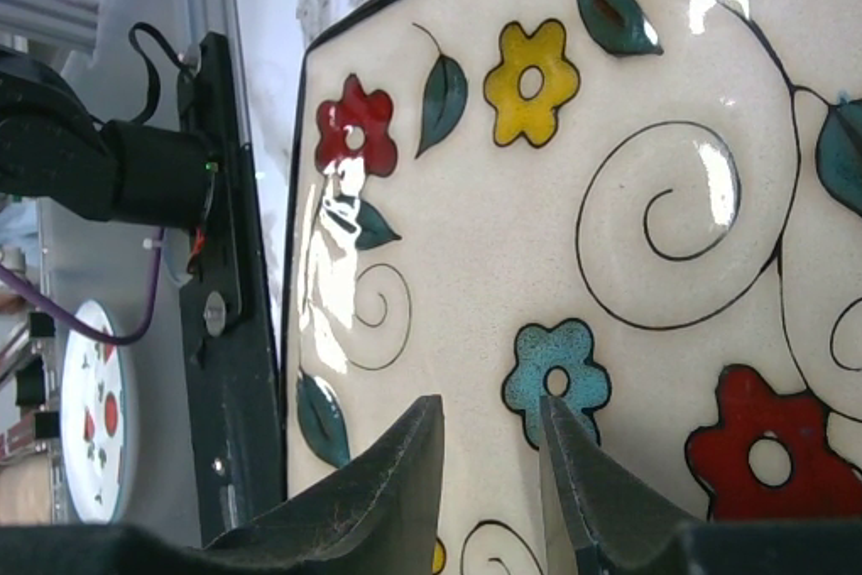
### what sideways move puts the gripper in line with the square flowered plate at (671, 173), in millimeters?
Right: 41 millimeters.

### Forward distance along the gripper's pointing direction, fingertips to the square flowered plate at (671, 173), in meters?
0.038 meters.

